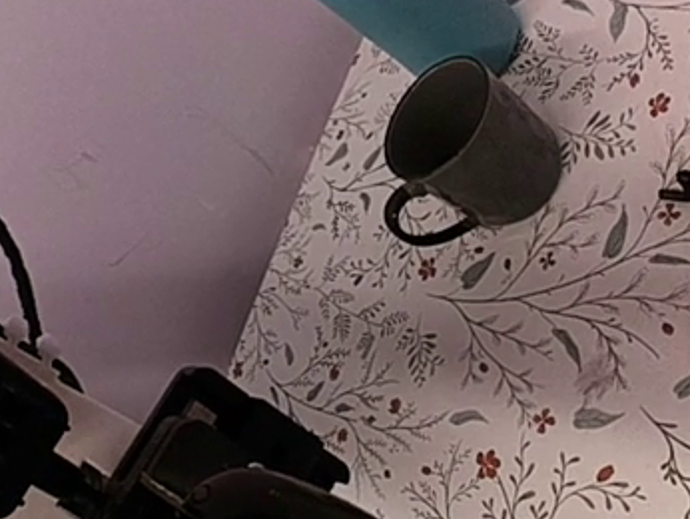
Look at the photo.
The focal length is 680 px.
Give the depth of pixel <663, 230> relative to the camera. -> 36.2 cm
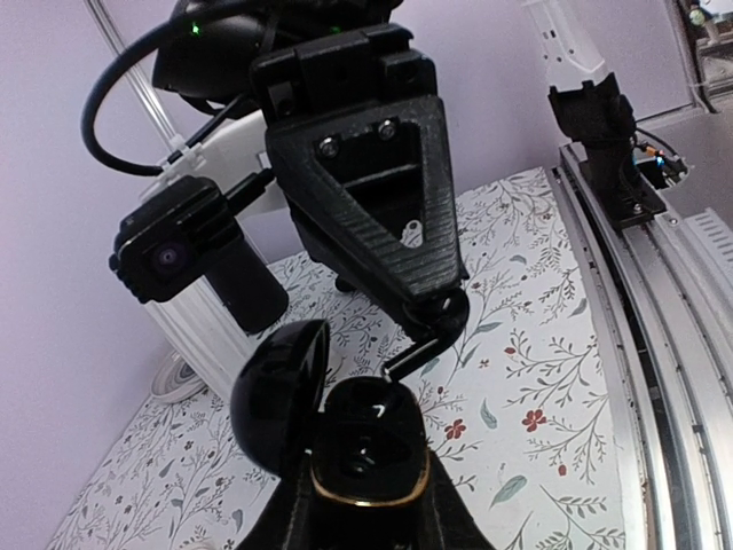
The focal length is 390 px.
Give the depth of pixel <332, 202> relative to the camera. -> 11.6 cm
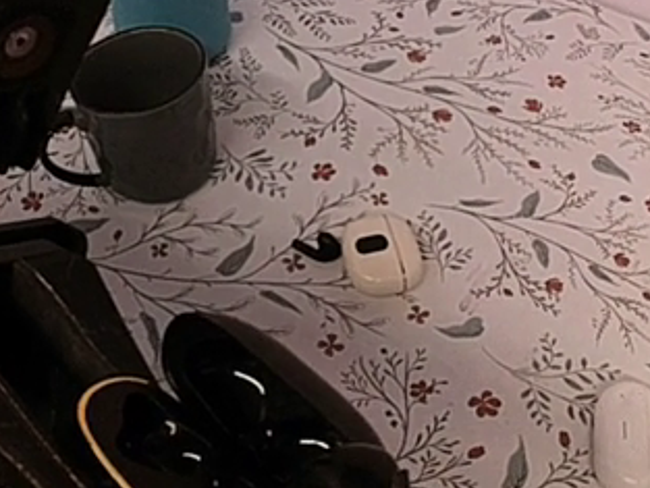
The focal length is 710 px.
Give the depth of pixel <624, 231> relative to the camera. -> 44.6 cm
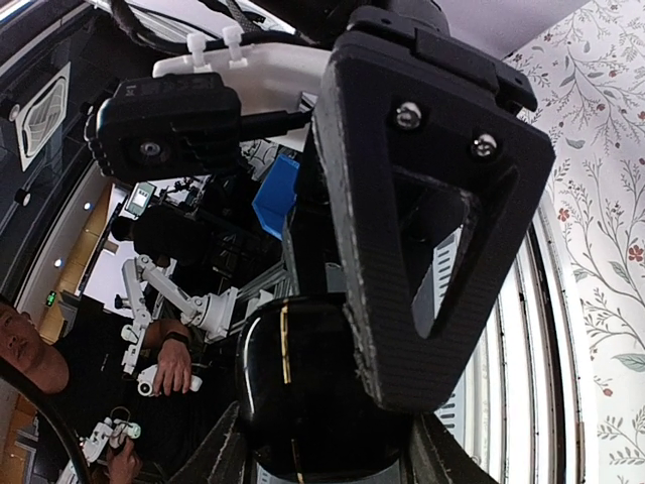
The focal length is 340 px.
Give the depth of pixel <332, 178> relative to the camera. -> 7.6 cm
